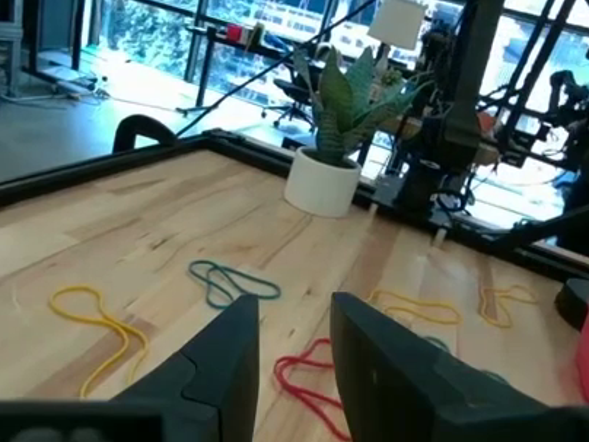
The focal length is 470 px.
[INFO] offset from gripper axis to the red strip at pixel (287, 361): right: 0.013 metres, down: 0.163 metres
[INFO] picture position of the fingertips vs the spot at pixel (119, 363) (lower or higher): higher
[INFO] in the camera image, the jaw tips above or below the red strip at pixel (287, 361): above
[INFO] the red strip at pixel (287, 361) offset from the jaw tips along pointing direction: 0.213 metres
